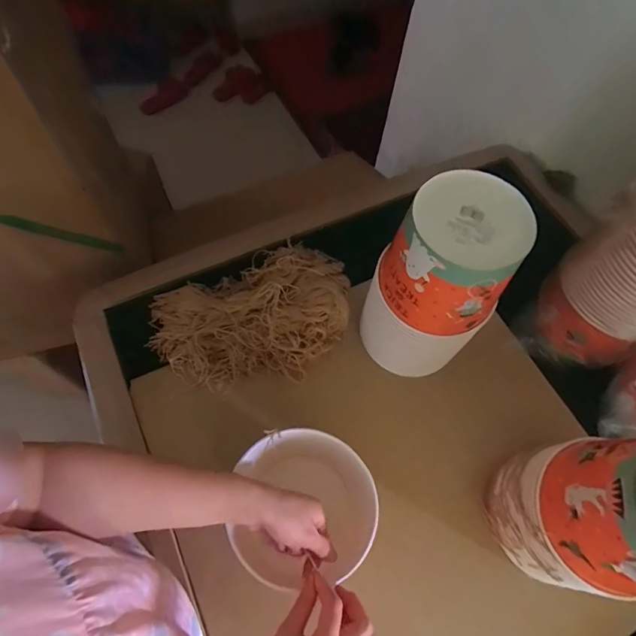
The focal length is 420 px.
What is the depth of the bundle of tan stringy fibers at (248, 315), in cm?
67.2
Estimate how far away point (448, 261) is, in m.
0.491
